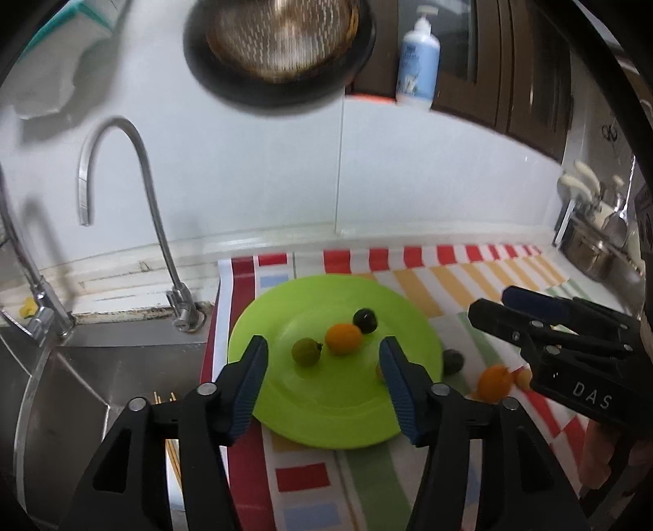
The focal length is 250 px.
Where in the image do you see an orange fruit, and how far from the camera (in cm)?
[344, 338], 23.9 cm

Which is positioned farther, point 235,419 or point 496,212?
point 496,212

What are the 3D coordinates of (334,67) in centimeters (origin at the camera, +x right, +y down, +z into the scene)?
(1.2, -23.0, 20.3)

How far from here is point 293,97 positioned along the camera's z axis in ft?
0.761

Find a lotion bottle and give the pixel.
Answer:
(418, 61)

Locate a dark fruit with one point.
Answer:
(364, 321)

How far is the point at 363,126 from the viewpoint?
0.288m

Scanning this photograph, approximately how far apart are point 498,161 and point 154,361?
645mm

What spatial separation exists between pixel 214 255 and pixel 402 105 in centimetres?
34.4

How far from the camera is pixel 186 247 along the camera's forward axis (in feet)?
1.076

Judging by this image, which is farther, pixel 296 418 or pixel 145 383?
pixel 145 383

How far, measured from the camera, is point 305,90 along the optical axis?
0.225m

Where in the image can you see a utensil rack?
(591, 229)

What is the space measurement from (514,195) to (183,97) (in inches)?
24.56

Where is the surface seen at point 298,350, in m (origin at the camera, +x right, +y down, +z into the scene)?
(-0.023, 0.069, 0.229)

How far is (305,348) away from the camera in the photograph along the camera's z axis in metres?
0.229

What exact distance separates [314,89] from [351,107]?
6.2 cm

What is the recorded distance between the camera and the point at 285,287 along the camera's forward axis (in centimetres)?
31.1

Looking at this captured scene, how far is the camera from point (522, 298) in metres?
0.138

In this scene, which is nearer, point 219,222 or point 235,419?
point 235,419

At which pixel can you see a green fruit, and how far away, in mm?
(305, 350), 228 mm

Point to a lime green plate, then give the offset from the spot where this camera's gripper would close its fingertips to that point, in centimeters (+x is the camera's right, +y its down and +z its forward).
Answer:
[347, 417], offset (2.1, 8.5, 6.0)

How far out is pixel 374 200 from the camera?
36.2cm
